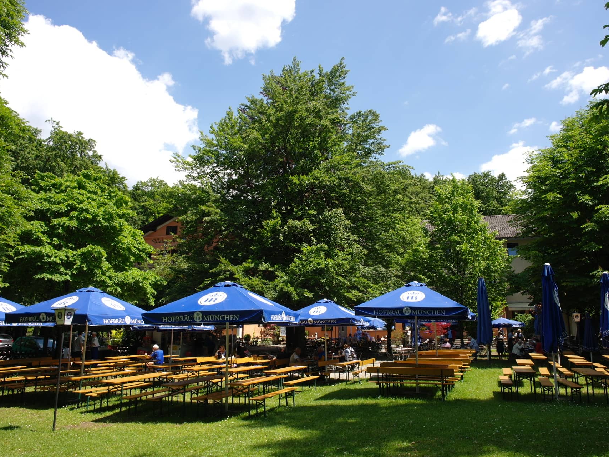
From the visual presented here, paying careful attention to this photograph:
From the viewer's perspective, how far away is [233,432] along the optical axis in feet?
25.2

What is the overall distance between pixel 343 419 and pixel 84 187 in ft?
67.4

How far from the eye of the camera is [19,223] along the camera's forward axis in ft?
52.8

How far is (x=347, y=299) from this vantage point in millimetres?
22058

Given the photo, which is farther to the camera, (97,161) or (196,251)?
(97,161)

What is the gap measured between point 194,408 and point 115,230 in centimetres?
1502

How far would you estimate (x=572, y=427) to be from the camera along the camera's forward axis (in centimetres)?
704

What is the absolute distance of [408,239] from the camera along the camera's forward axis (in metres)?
26.3

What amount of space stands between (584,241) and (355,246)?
33.6 ft

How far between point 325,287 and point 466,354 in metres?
7.26

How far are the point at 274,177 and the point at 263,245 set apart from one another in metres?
3.74

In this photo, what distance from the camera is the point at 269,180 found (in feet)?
73.8

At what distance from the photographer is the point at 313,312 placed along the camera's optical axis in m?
14.4

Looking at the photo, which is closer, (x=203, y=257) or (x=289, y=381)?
(x=289, y=381)

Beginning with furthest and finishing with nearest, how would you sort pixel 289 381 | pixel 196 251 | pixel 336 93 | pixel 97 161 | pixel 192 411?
1. pixel 97 161
2. pixel 336 93
3. pixel 196 251
4. pixel 289 381
5. pixel 192 411

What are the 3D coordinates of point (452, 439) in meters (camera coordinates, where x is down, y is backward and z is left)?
(3.28, -6.69, -2.30)

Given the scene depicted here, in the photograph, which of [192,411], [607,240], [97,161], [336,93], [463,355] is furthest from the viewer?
[97,161]

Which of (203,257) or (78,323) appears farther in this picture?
(203,257)

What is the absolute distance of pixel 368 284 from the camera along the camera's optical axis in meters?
21.7

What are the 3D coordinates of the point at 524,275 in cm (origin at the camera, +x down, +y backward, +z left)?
(236, -2156, -1109)

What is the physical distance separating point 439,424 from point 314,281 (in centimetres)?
1269

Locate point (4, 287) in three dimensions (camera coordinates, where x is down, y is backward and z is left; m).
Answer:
(2.82, -20.81, 14.29)

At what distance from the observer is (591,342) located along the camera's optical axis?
16847 mm
